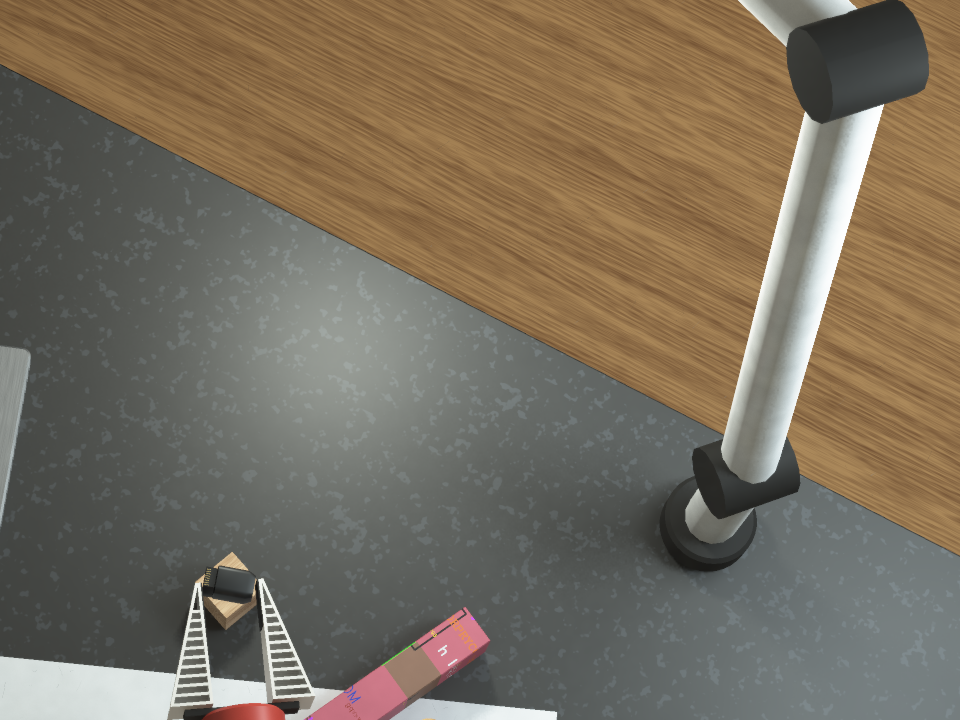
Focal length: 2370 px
The depth of the plug seen at <229, 584> is 1.93 m.
The depth at pixel <467, 635> is 2.14 m.
Depth comparison of pixel <223, 573> and pixel <110, 287>: the farther is pixel <110, 287>.
